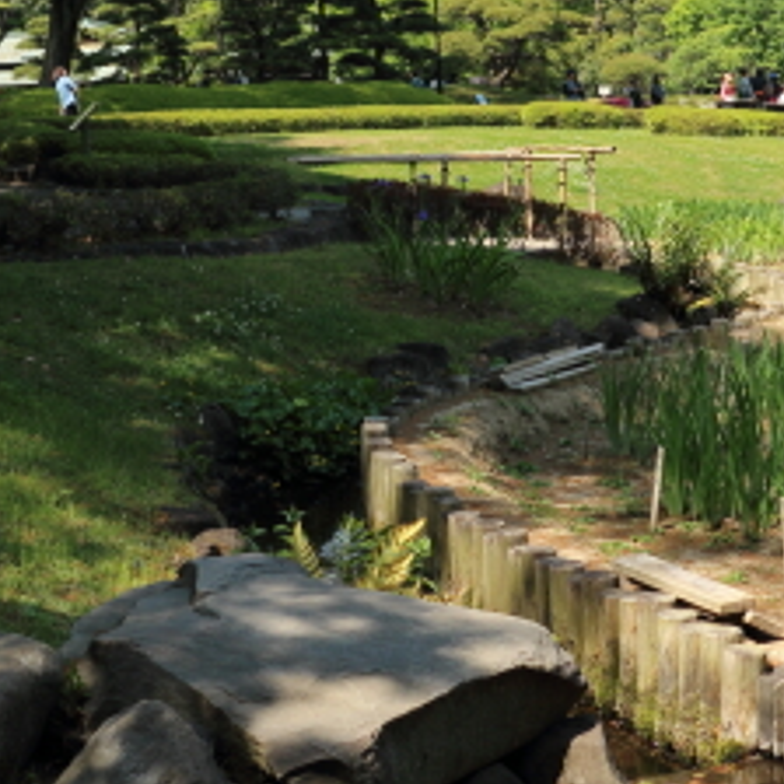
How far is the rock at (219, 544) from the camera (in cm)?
746.7
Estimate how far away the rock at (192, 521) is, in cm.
793.8
